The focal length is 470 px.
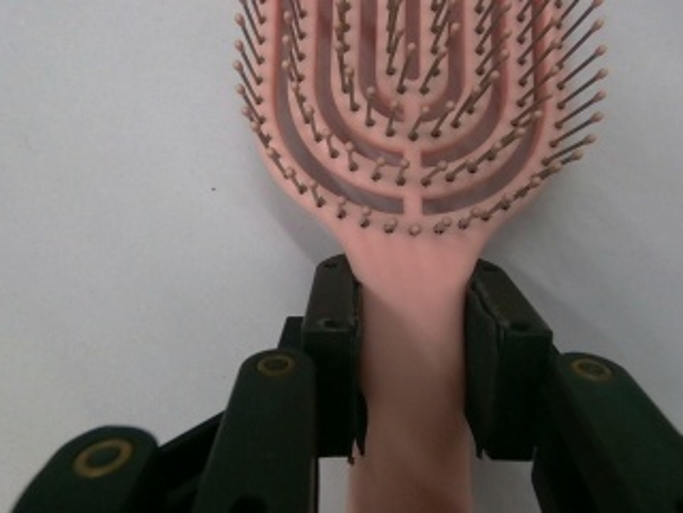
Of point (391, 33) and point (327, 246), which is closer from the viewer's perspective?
point (391, 33)

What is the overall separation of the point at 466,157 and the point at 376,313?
31mm

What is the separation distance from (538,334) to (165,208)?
90 millimetres

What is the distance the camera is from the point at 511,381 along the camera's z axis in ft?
0.227

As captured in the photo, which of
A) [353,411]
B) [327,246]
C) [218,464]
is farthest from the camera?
[327,246]

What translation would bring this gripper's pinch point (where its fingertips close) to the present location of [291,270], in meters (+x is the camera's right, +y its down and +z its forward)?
(-0.025, -0.003, 0.001)

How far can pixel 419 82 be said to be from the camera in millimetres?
80

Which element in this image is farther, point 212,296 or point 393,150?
point 212,296

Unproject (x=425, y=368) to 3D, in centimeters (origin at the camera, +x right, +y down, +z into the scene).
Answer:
(1.5, 1.9, 8.0)

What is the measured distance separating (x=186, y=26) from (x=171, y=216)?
0.157 ft

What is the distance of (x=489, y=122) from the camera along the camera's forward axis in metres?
0.080

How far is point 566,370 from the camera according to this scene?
65 mm

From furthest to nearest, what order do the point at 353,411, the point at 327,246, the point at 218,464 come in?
1. the point at 327,246
2. the point at 353,411
3. the point at 218,464

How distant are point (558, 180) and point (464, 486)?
72mm

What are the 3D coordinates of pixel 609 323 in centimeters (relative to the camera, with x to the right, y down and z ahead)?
(6.3, 1.6, 10.6)

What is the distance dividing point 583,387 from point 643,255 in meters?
0.062

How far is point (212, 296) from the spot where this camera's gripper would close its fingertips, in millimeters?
45

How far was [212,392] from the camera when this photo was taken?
113 mm

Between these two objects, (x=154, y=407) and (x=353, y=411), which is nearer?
(x=353, y=411)

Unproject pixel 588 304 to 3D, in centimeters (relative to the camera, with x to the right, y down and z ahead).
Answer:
(5.8, 1.1, 10.7)

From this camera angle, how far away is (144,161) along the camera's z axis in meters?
0.117

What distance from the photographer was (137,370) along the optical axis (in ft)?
0.375

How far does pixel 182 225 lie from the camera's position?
11.5cm

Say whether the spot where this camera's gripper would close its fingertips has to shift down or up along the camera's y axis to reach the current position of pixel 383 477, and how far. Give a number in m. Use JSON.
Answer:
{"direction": "down", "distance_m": 0.031}

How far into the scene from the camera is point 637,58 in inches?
4.26

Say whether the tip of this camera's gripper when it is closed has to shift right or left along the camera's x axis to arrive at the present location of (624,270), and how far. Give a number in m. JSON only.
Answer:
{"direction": "right", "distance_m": 0.053}

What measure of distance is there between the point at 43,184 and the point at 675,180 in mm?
154
